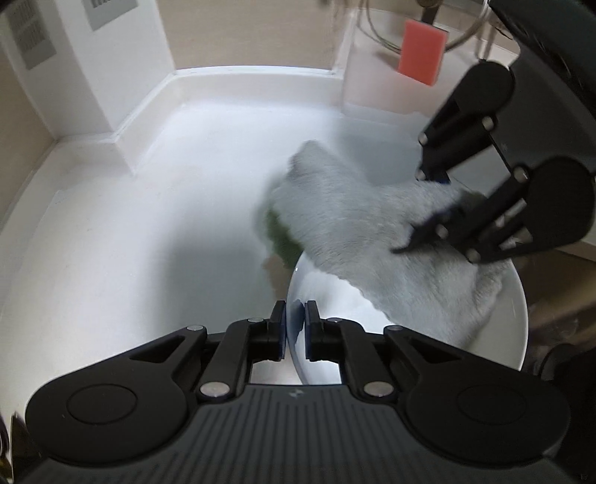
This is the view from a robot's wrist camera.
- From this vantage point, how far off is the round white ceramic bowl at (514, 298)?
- Somewhere near 15.4 centimetres.
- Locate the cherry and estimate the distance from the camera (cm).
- I'd need a view that shows the cherry, and this one doesn't.
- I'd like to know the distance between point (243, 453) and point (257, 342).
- Best guess: 5.8 centimetres.
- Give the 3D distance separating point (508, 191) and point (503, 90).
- About 6.2 centimetres, straight-line.
